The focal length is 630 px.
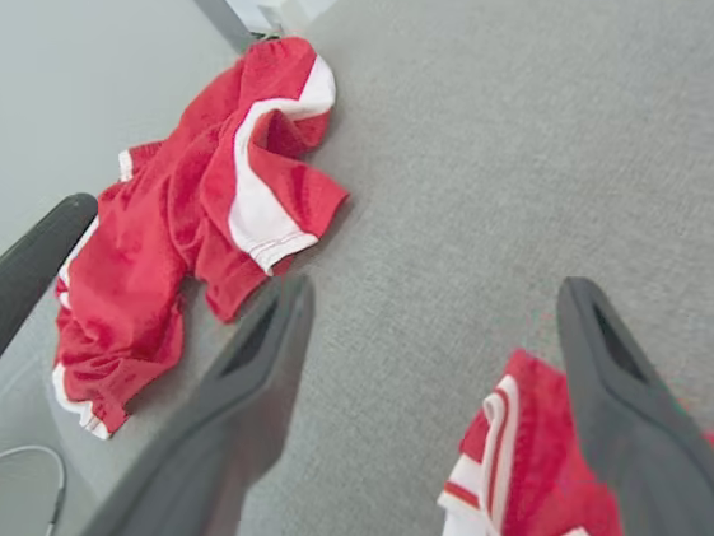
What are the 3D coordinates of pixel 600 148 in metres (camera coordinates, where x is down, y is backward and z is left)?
(-0.057, -0.285, -0.116)

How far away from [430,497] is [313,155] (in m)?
0.237

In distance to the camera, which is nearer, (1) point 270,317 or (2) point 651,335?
(1) point 270,317

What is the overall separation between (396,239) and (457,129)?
78 millimetres

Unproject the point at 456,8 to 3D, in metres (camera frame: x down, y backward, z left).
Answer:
(-0.192, -0.444, -0.073)

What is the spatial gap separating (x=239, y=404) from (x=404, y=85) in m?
0.356

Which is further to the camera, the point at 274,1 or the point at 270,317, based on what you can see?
the point at 274,1

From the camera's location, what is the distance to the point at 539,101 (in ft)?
1.077

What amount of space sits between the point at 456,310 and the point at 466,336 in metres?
0.015

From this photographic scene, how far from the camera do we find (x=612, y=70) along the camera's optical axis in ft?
1.029

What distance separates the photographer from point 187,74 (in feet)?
3.805

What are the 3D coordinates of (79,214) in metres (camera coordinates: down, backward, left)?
(-0.020, -0.240, 0.099)

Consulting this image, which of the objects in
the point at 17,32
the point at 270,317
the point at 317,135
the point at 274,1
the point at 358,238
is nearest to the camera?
the point at 270,317

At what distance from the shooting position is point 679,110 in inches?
10.80

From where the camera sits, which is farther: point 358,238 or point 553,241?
point 358,238

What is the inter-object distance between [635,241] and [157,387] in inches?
10.95

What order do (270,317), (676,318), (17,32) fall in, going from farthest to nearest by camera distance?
(17,32)
(676,318)
(270,317)

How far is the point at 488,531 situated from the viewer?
0.188 meters

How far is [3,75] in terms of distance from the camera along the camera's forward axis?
1.010m

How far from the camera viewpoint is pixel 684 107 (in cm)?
27.4

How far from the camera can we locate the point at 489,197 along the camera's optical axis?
1.001ft

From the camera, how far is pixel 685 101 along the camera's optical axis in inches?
10.86

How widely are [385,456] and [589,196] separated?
5.65 inches
